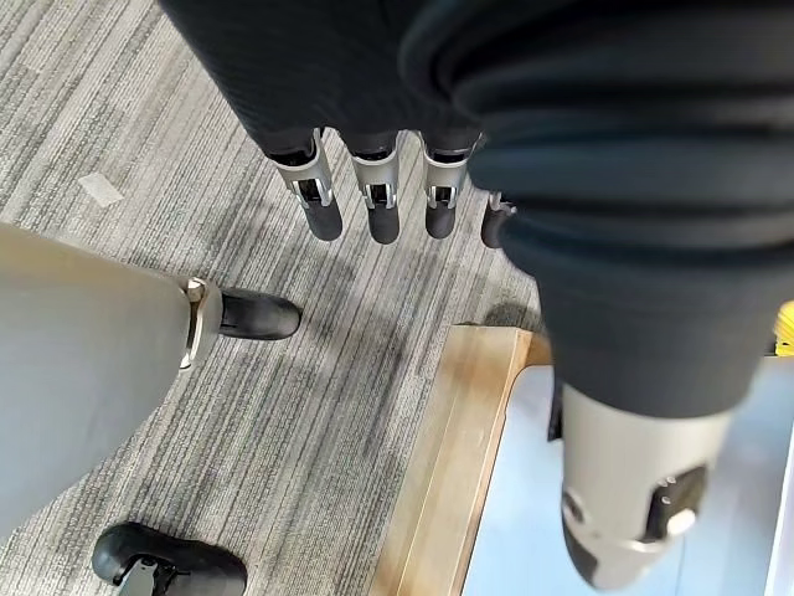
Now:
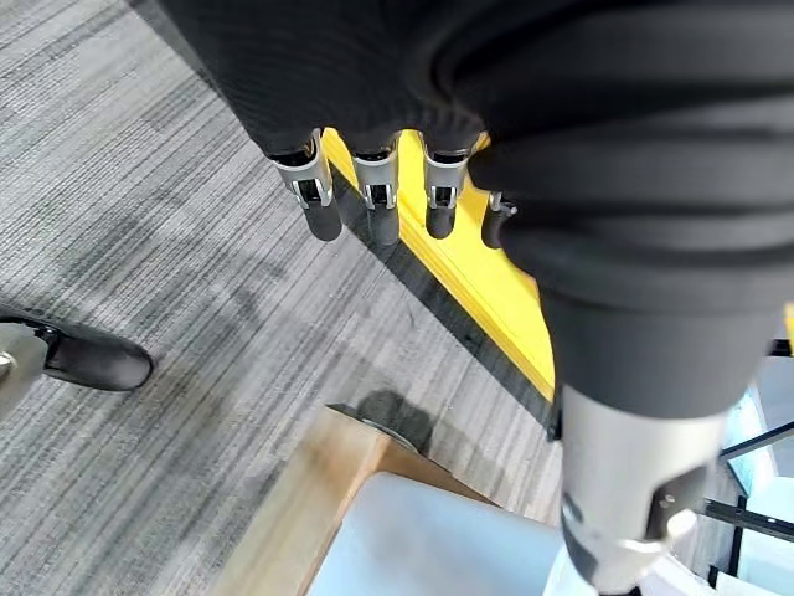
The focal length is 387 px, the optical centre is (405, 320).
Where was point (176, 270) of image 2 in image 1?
[294, 224]
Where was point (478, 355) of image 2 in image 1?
hidden
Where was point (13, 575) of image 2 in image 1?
[243, 501]
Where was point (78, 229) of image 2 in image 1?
[208, 206]
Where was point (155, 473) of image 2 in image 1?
[328, 403]
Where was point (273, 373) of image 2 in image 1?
[399, 302]
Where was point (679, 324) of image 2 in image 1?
on the gripper
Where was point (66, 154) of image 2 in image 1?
[177, 141]
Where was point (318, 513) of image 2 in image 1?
[480, 412]
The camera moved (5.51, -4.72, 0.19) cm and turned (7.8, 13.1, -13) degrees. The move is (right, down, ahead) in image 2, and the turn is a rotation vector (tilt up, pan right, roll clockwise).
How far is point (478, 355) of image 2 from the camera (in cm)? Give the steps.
Match in image 1: hidden, so can't triangulate
Estimated depth ~ 88.7 cm
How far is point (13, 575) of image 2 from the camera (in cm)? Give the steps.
Match in image 1: (243, 501)
Lens distortion: too large to triangulate
Estimated depth ~ 44.1 cm
